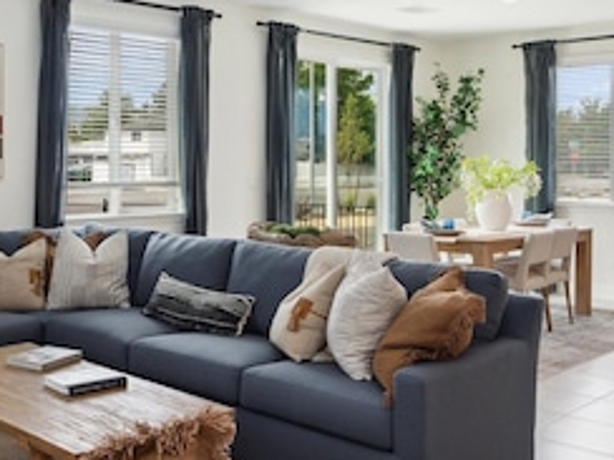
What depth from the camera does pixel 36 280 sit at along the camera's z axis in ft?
15.2

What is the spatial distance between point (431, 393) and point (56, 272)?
2484 millimetres

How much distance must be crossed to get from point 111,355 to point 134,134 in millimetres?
2497

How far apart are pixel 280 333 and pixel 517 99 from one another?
228 inches

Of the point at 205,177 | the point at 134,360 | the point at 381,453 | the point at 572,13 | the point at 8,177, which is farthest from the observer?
the point at 572,13

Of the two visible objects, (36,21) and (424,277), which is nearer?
(424,277)

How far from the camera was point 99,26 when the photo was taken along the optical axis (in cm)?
587

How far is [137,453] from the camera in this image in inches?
43.6

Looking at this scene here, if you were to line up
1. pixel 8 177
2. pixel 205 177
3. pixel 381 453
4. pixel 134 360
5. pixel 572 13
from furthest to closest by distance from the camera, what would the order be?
pixel 572 13 → pixel 205 177 → pixel 8 177 → pixel 134 360 → pixel 381 453

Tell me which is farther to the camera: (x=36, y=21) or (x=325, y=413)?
(x=36, y=21)

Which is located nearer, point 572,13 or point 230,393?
point 230,393

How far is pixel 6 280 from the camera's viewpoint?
455 cm

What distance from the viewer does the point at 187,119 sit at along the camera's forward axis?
20.7ft

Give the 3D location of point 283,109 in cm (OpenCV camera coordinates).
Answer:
(-22, -102, 710)

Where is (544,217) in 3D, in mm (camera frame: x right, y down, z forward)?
(2038, -128, 7713)

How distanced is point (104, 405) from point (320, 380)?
33.5 inches

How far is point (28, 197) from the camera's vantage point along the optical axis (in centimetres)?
544

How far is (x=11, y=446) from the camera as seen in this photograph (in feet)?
12.4

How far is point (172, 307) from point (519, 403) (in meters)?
1.73

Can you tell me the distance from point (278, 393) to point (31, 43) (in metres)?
3.22

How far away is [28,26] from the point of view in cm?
533

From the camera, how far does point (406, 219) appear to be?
8.71 meters

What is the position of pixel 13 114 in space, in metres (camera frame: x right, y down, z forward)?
(-1.90, -0.75, 5.29)
